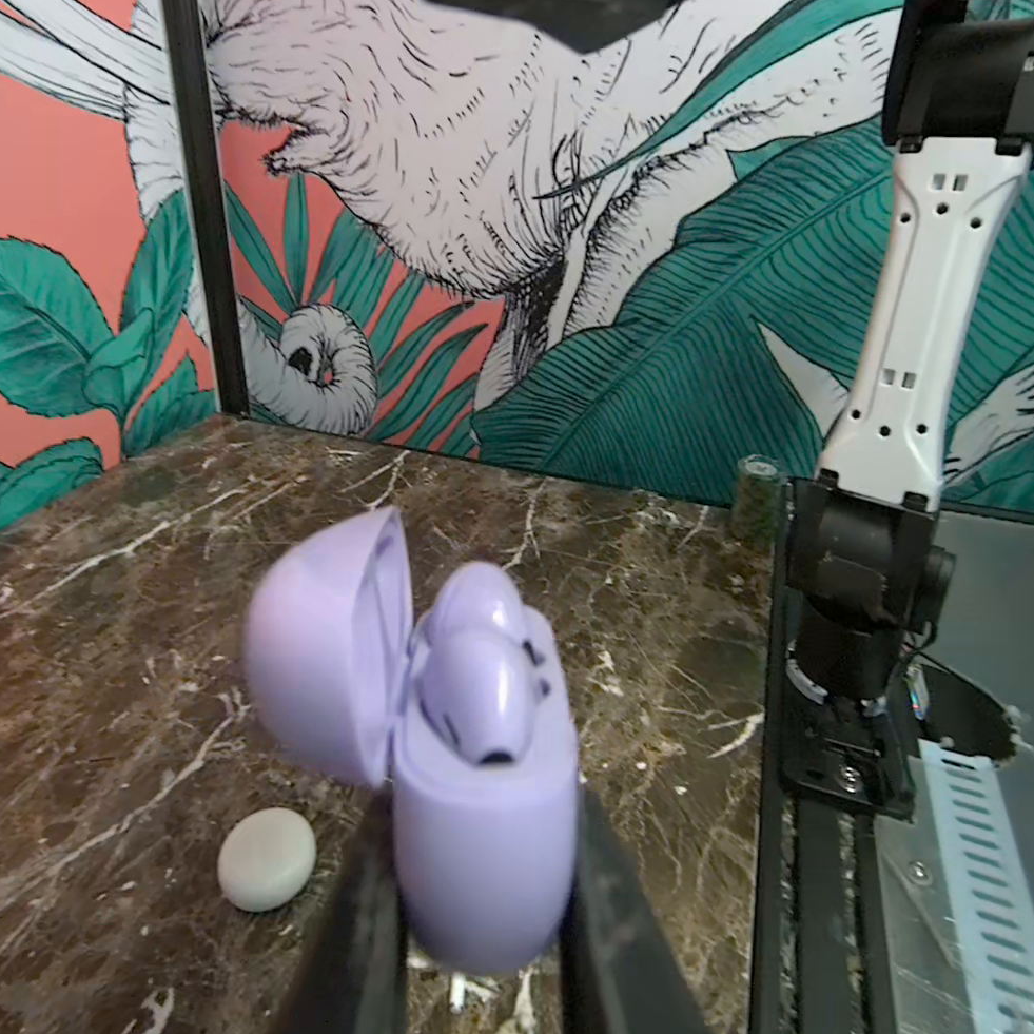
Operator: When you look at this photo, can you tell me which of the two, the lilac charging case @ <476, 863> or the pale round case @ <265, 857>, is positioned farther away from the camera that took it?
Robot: pale round case
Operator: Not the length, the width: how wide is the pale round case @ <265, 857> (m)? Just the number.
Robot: 0.052
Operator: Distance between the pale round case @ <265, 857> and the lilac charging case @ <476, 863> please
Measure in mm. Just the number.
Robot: 365
